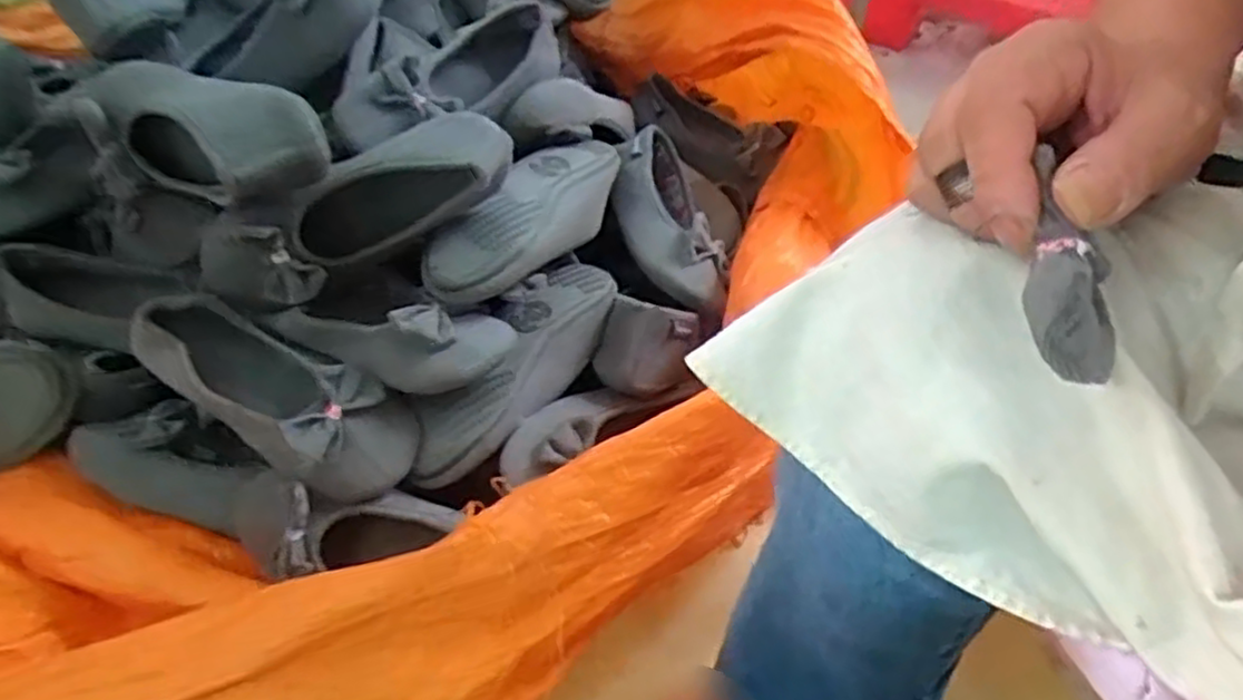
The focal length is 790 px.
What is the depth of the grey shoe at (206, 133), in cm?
58.8
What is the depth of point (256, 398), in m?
0.564
